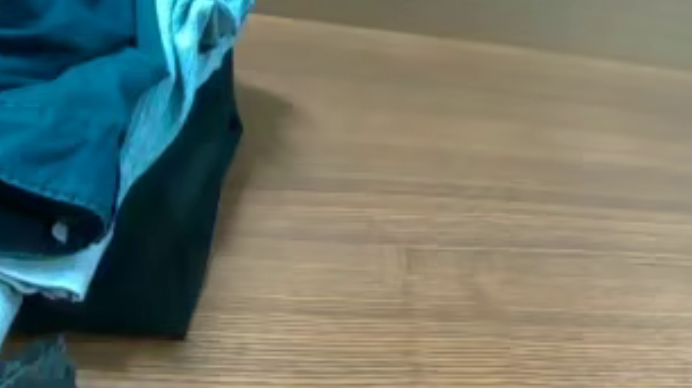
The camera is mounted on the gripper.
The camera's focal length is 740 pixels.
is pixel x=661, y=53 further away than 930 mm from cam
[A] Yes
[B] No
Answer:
[B]
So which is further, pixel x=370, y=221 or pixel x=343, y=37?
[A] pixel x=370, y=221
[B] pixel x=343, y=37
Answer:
[B]
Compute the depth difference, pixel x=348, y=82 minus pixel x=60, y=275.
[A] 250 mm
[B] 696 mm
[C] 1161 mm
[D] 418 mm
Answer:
[A]
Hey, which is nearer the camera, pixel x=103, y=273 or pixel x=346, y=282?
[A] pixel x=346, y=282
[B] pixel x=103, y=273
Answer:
[B]
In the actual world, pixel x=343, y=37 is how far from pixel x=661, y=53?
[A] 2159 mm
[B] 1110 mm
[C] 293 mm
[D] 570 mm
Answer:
[C]
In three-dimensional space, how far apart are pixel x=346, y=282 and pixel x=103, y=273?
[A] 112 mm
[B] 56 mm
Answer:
[A]
